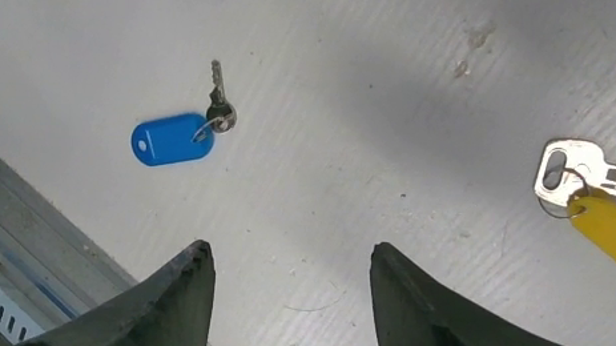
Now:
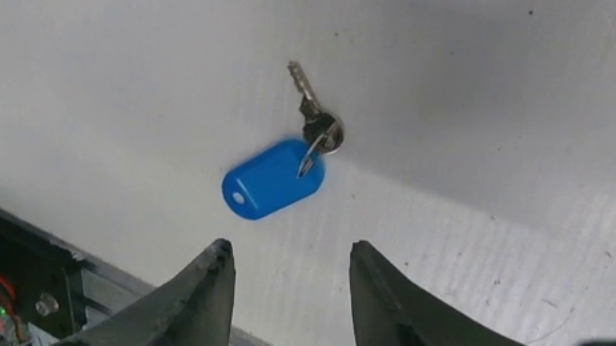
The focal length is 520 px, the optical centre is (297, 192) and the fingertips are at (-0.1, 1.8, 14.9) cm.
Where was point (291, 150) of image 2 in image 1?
[195, 122]
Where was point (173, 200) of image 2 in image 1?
[89, 131]
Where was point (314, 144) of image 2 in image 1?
[210, 121]
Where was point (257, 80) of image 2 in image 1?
[186, 63]
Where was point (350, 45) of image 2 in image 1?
[258, 65]
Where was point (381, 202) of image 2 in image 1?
[244, 181]
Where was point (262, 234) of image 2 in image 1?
[150, 179]
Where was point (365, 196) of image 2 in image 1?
[235, 172]
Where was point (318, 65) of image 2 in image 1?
[232, 69]
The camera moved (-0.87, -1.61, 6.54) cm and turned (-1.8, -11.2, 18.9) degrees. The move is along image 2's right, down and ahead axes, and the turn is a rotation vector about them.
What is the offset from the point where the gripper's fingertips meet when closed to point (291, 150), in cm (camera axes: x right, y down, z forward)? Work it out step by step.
Same point in image 1: (195, 122)
Lens distortion: small
Without the rotation = (195, 122) rotated by (1.8, 11.2, -18.9) degrees = (277, 127)
Shift in y = 127 − 150 = -23 px
Pixels from centre = 127 − 192 = -65 px
Depth = (focal length × move down − pixels from centre × move ahead) / shift = (520 × (-1.61) − (-65) × 6.54) / (-23) = (-837.2 − (-425.1)) / (-23) = -412.1 / (-23) = 17.9 cm
Right of the camera = (x − centre x) × depth / focal length = (291 − 297) × 17.9 / 520 = -0.2 cm
Down from the camera = (y − centre y) × depth / focal length = (150 − 192) × 17.9 / 520 = -1.4 cm
From the fingertips = (right, down, depth) − fingertips = (-0.2, -1.4, 17.9) − (-0.1, 1.8, 14.9) = (-0.1, -3.2, 3.0) cm
Between the fingers? no
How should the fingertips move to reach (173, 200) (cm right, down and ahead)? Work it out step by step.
Same point in image 1: (89, 131)
Lens distortion: small
Without the rotation = (89, 131) rotated by (1.8, 11.2, -18.9) degrees = (187, 169)
Shift in y = 169 − 200 = -31 px
Pixels from centre = 169 − 192 = -23 px
Depth = (focal length × move down − pixels from centre × move ahead) / shift = (520 × (-1.61) − (-23) × 6.54) / (-31) = (-837.2 − (-150.42)) / (-31) = -686.78 / (-31) = 22.2 cm
Right of the camera = (x − centre x) × depth / focal length = (173 − 297) × 22.2 / 520 = -5.3 cm
Down from the camera = (y − centre y) × depth / focal length = (200 − 192) × 22.2 / 520 = 0.3 cm
From the fingertips = (right, down, depth) − fingertips = (-5.3, 0.3, 22.2) − (-0.1, 1.8, 14.9) = (-5.2, -1.5, 7.3) cm
Between the fingers? no
